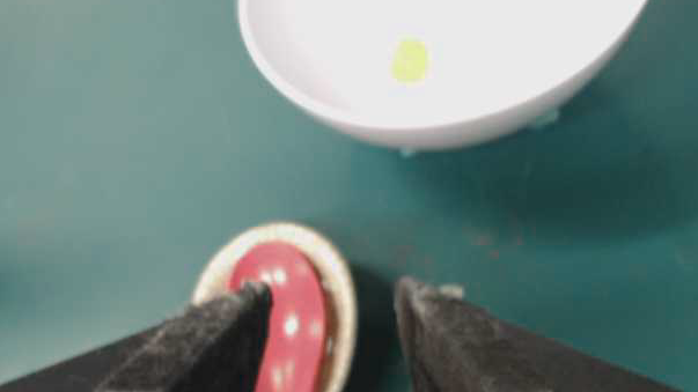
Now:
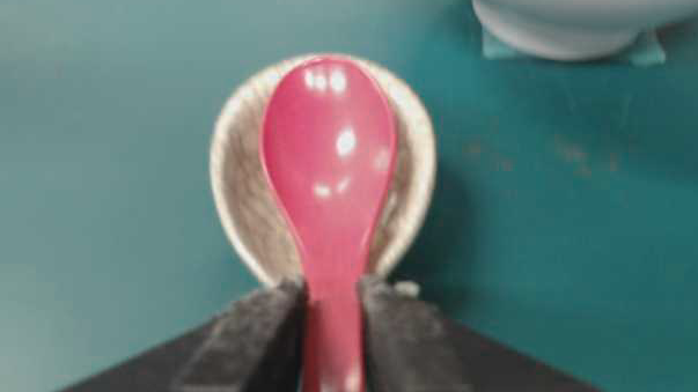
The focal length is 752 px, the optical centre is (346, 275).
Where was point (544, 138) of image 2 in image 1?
[458, 228]
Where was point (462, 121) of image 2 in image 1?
[389, 228]
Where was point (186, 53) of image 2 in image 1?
[164, 215]
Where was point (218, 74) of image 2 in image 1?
[192, 230]
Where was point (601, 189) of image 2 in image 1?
[508, 269]
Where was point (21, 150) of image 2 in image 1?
[62, 339]
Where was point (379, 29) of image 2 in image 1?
[312, 149]
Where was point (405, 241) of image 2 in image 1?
[338, 386]
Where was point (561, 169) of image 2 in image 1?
[475, 257]
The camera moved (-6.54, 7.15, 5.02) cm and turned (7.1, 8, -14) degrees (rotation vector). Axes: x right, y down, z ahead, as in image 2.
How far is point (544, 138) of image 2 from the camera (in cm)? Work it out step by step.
Same point in image 1: (458, 228)
Lens distortion: small
Without the rotation = (458, 228) rotated by (-7.1, -8, 14) degrees = (350, 336)
Shift in y = 336 − 138 = 198 px
Pixels from centre = 336 − 275 = 61 px
Depth = (focal length × move down − pixels from centre × move ahead) ÷ shift = (752 × 7.15 − 61 × 5.02) ÷ 198 = (5376.8 − 306.22) ÷ 198 = 5070.58 ÷ 198 = 25.6 cm
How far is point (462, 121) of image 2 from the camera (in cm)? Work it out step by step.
Same point in image 1: (389, 228)
Lens distortion: small
Without the rotation = (389, 228) rotated by (-7.1, -8, 14) degrees = (283, 320)
Shift in y = 320 − 121 = 199 px
Pixels from centre = 320 − 275 = 45 px
Depth = (focal length × move down − pixels from centre × move ahead) ÷ shift = (752 × 7.15 − 45 × 5.02) ÷ 199 = (5376.8 − 225.9) ÷ 199 = 5150.9 ÷ 199 = 25.9 cm
